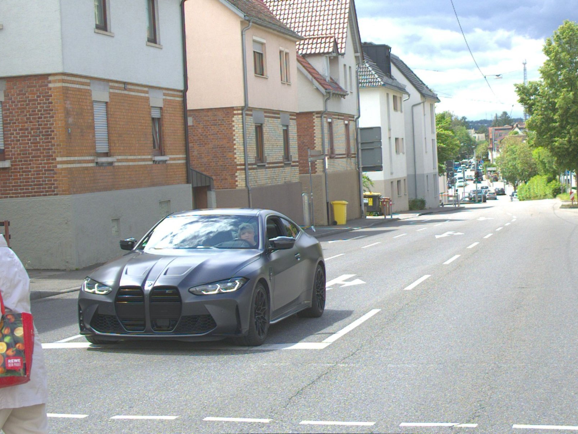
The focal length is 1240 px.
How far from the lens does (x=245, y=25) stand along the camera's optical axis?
137ft

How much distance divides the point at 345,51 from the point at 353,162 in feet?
18.3

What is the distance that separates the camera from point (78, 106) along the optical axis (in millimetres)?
27532

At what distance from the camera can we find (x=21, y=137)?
1087 inches

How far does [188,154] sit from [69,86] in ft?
26.2

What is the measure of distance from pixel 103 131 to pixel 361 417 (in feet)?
68.8

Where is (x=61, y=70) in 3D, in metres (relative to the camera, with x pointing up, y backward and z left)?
(3.20, -27.27, 4.99)

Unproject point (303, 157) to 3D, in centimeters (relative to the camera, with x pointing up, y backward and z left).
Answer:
(235, -4932, -60)

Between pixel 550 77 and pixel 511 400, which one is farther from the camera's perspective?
pixel 550 77

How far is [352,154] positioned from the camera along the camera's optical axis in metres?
59.6

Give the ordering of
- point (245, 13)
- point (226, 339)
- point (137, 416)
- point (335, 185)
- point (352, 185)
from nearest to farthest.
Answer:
point (137, 416) < point (226, 339) < point (245, 13) < point (335, 185) < point (352, 185)

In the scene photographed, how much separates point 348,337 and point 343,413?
15.3 ft

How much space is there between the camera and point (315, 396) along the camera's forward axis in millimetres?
9649

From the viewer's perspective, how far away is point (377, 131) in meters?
63.3

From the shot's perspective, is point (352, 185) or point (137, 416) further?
point (352, 185)

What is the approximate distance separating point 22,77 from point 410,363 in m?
18.1

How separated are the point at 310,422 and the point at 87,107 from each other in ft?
66.6

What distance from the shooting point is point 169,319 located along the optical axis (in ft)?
40.2

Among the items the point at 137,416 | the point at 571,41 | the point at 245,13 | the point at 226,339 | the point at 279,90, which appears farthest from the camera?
the point at 571,41

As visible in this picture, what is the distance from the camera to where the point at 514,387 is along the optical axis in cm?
979

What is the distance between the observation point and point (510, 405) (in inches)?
353

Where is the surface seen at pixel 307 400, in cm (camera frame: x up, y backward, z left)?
(-140, -953, -14)

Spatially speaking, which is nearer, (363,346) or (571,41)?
(363,346)
